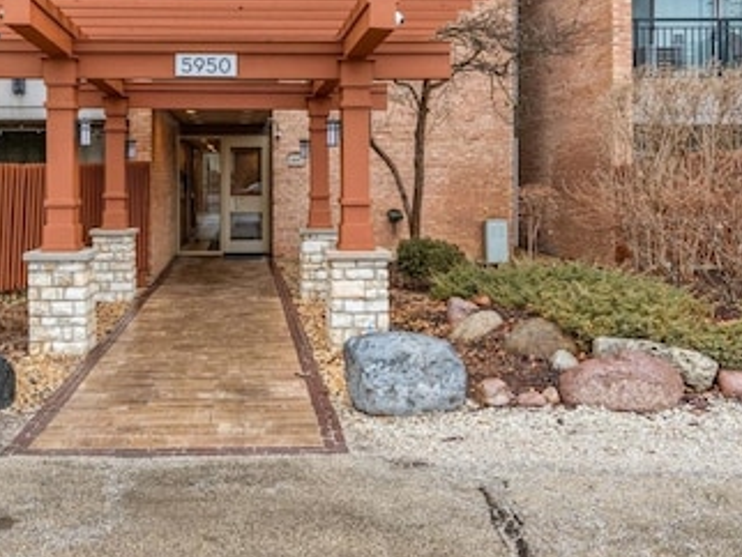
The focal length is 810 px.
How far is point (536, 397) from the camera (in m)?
6.348
